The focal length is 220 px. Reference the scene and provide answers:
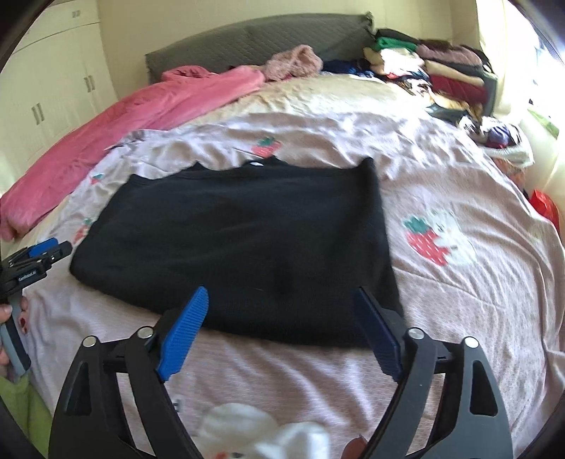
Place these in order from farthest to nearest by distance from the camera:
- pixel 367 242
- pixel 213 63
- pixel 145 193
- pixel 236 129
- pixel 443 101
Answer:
pixel 213 63, pixel 443 101, pixel 236 129, pixel 145 193, pixel 367 242

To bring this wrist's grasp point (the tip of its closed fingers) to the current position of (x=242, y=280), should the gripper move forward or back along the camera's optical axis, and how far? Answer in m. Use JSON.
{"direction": "forward", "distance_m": 0.045}

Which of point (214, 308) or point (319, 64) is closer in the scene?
point (214, 308)

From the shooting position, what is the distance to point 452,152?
308mm

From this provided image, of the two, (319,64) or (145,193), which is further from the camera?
(319,64)

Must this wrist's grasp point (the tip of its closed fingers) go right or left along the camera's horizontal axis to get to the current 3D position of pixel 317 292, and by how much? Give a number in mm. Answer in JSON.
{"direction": "right", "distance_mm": 27}

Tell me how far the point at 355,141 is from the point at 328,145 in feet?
0.173

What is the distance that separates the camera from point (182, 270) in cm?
18.4

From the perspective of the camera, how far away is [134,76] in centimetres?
159.6

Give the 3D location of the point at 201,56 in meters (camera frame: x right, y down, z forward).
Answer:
(-0.729, -1.608, 1.400)

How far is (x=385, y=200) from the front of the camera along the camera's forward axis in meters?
0.241

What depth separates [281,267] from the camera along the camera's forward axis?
0.588 ft

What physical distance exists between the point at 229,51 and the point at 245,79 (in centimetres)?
103.3

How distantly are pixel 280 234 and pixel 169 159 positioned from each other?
33.9 cm

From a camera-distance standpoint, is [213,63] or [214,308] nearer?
[214,308]

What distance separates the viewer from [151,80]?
151.7 centimetres

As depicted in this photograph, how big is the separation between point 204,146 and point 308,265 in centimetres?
34.7

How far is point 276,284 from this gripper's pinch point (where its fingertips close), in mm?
41

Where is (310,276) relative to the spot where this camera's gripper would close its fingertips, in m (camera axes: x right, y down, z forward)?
(0.023, 0.000, 0.043)

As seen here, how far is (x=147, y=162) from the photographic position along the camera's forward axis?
1.345ft

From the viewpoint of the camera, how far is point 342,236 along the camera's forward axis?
0.196 meters

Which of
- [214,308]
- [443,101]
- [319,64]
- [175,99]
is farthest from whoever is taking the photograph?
[319,64]

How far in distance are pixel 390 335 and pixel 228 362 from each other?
0.123m

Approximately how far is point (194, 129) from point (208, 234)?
0.451 meters

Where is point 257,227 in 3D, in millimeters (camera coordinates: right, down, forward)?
(-23, -4, 212)

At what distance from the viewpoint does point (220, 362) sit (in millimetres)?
140

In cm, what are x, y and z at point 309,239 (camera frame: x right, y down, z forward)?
(2.7, 0.7, 19.9)
